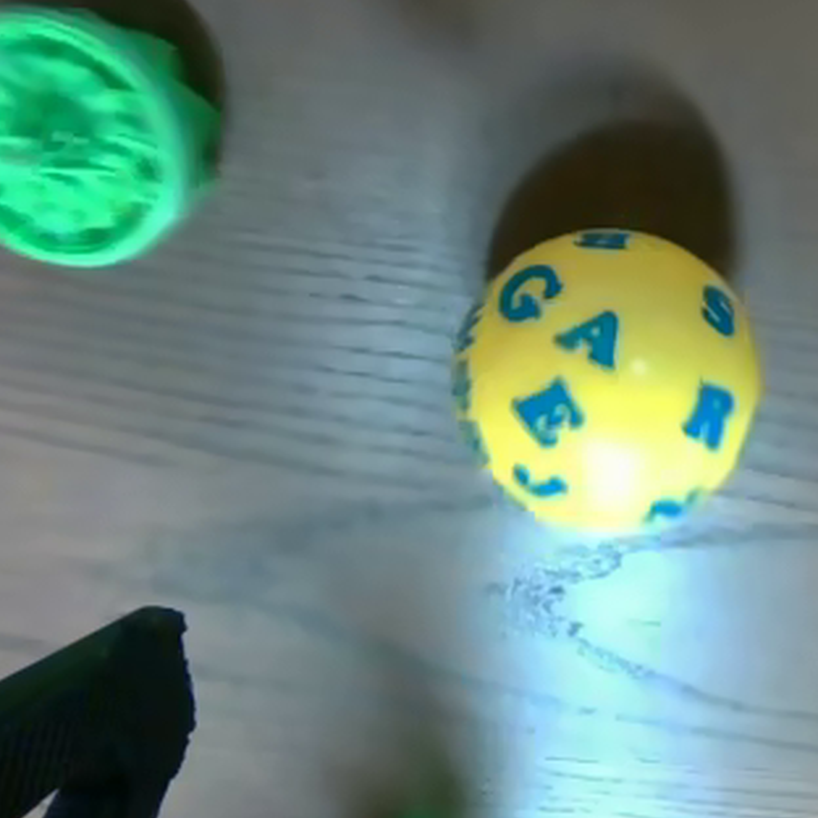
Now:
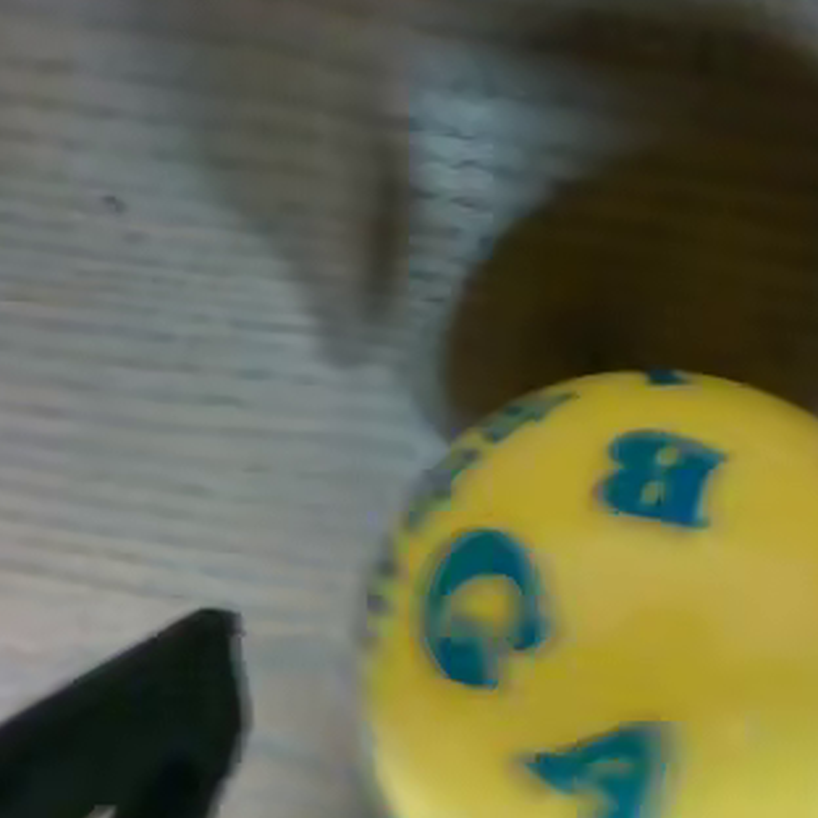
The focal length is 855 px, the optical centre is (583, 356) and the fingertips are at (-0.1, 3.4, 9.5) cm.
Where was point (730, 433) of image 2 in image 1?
[635, 233]
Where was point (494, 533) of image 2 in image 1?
[531, 267]
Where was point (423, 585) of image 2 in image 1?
[500, 295]
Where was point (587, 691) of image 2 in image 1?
[579, 306]
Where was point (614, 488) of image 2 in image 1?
[585, 242]
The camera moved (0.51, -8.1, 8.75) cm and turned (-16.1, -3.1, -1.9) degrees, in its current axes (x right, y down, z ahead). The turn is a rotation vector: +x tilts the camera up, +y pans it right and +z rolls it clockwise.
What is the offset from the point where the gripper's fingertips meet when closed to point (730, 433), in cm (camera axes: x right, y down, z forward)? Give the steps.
In image 1: (635, 233)
Lens distortion: small
With the camera's turn undone = (635, 233) rotated by (16.1, 3.1, 1.9) degrees = (697, -28)
Disparity in y = -28 - 433 = -461 px
Pixels from centre = -28 - 356 = -384 px
Depth = (focal length · move down - pixels from centre · move ahead) / disparity = (855 · (-8.1) - (-384) · 8.75) / (-461) = (-6925.5 - (-3360)) / (-461) = -3565.5 / (-461) = 7.7 cm
Right of the camera = (x - centre x) · depth / focal length = (730 - 583) · 7.7 / 855 = 1.3 cm
Down from the camera = (y - centre y) · depth / focal length = (433 - 356) · 7.7 / 855 = 0.7 cm
From the fingertips = (right, down, depth) - fingertips = (1.3, 0.7, 7.7) - (-0.1, 3.4, 9.5) = (1.4, -2.7, -1.8) cm
Is that point where the fingertips would close? no
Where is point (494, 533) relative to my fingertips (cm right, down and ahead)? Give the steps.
In image 1: (531, 267)
Lens distortion: small
With the camera's turn undone = (531, 267) rotated by (16.1, 3.1, 1.9) degrees = (583, 9)
Disparity in y = 9 - 533 = -524 px
Pixels from centre = 9 - 356 = -347 px
Depth = (focal length · move down - pixels from centre · move ahead) / disparity = (855 · (-8.1) - (-347) · 8.75) / (-524) = (-6925.5 - (-3036.25)) / (-524) = -3889.25 / (-524) = 7.4 cm
Right of the camera = (x - centre x) · depth / focal length = (494 - 583) · 7.4 / 855 = -0.8 cm
Down from the camera = (y - centre y) · depth / focal length = (533 - 356) · 7.4 / 855 = 1.5 cm
From the fingertips = (right, down, depth) - fingertips = (-0.8, 1.5, 7.4) - (-0.1, 3.4, 9.5) = (-0.7, -1.9, -2.1) cm
Is that point where the fingertips would close? no
